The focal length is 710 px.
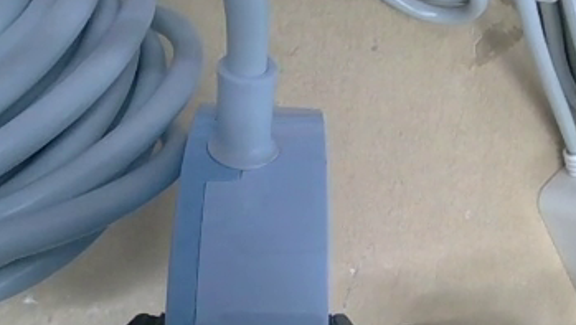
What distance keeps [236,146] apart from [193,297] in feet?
0.093

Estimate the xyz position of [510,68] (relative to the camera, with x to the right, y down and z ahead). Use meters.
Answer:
(0.099, -0.041, 0.319)

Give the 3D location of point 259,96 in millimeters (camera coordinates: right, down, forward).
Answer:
(-5, -11, 125)

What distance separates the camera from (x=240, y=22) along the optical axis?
0.115 metres

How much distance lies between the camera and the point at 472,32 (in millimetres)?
305

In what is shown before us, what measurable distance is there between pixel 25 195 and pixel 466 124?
0.218m

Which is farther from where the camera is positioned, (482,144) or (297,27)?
(482,144)

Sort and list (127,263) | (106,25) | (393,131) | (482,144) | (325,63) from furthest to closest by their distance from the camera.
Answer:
(482,144) > (393,131) > (325,63) > (127,263) > (106,25)

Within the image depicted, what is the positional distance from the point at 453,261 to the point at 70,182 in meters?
0.219

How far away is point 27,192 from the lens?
0.136 metres

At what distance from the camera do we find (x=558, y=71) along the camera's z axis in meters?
0.303

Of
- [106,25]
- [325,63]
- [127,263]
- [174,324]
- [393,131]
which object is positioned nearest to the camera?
[174,324]

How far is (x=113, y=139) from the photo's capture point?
14.6cm

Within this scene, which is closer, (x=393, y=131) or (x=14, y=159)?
(x=14, y=159)

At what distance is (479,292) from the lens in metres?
0.331

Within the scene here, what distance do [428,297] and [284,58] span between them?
0.424 feet

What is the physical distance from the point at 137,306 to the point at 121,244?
24 millimetres

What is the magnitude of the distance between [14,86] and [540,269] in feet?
0.943

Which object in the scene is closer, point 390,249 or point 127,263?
point 127,263

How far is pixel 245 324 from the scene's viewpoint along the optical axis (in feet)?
0.385

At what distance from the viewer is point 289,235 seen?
0.408 ft

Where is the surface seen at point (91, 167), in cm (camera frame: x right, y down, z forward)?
(-3.9, 0.1, 14.1)

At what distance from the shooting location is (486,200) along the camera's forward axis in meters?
0.324
